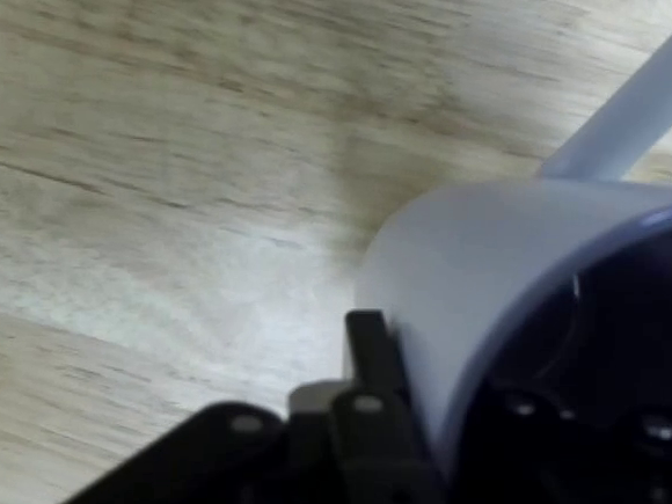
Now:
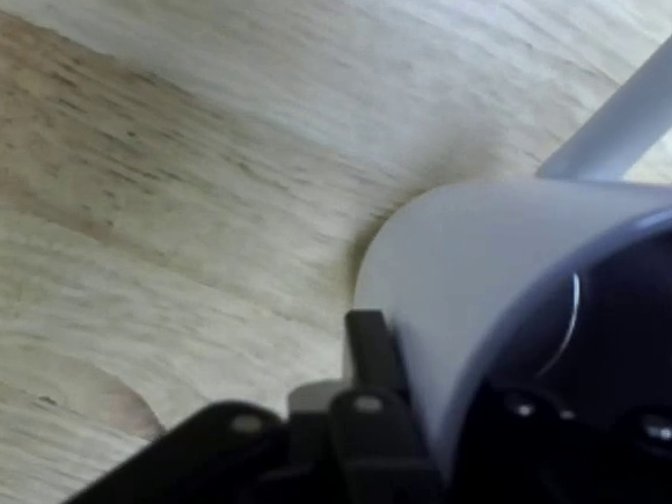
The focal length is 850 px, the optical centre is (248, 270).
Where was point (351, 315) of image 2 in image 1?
on the gripper
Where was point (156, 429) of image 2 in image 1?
out of view
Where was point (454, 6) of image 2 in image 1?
out of view
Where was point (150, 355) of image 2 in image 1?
out of view
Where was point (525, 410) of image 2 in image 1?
on the gripper
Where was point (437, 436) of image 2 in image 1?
on the gripper
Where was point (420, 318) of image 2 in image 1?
on the gripper
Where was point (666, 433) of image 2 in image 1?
on the gripper
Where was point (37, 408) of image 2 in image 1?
out of view
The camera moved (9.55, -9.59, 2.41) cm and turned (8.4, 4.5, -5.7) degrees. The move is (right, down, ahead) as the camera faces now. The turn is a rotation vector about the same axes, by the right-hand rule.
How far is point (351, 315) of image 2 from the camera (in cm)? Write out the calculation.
Same point in image 1: it moves with the camera, so can't triangulate
Estimated depth ≈ 16.7 cm
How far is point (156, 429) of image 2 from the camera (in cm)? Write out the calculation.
Same point in image 1: out of view, so can't triangulate
Estimated depth ≈ 25.9 cm
